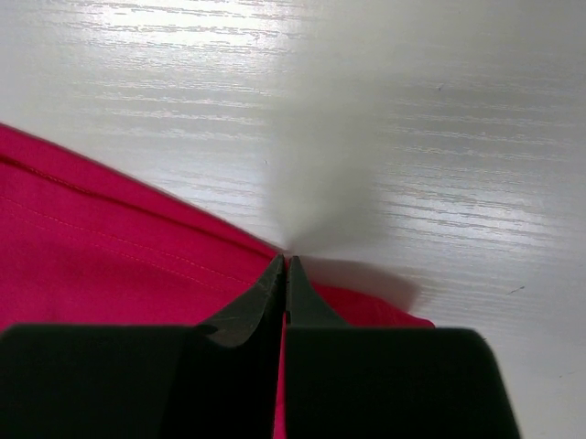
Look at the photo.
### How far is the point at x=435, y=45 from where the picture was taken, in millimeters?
About 109 millimeters.

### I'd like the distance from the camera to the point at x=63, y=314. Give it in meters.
It's roughly 0.170 meters from the lens.

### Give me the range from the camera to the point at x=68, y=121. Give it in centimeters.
Its depth is about 13.2 centimeters.

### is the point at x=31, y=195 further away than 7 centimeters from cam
yes

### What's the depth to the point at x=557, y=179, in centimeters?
12.8 centimeters, roughly.

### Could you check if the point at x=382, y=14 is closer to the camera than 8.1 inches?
yes

